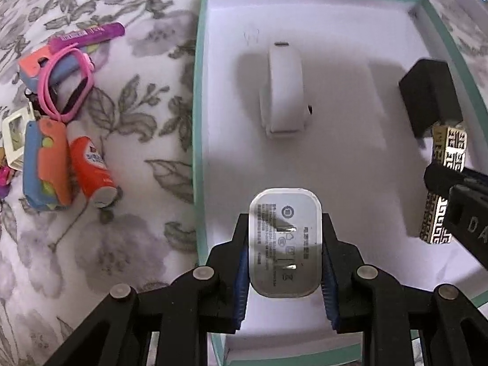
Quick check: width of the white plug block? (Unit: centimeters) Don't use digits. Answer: Three centimetres
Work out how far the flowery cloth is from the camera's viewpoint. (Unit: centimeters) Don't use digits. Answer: Sixteen centimetres
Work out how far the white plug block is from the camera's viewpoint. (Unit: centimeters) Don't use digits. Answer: Ten centimetres
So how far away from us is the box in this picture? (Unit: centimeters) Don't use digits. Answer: Seventeen centimetres
